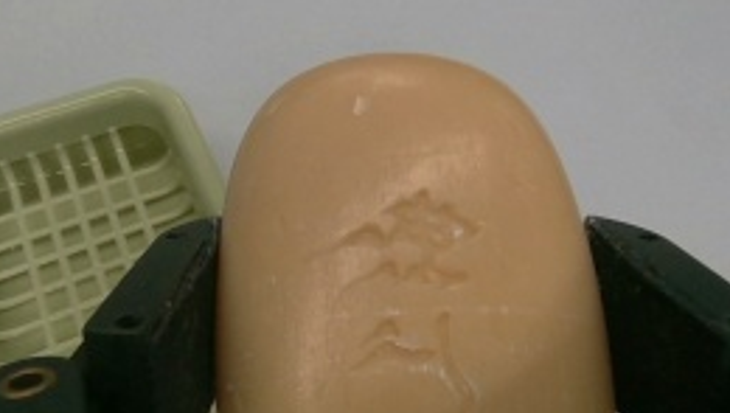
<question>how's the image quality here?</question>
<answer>a bit soft and low-res</answer>
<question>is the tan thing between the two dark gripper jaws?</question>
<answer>yes, it's between them</answer>
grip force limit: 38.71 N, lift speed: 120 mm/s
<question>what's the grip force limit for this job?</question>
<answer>the grip force limit is 38.71 N.</answer>
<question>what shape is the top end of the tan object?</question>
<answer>it's smoothly rounded, like a wide arch.</answer>
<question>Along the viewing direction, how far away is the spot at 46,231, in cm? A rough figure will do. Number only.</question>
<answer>18</answer>
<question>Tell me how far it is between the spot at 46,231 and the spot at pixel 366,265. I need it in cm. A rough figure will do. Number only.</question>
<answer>14</answer>
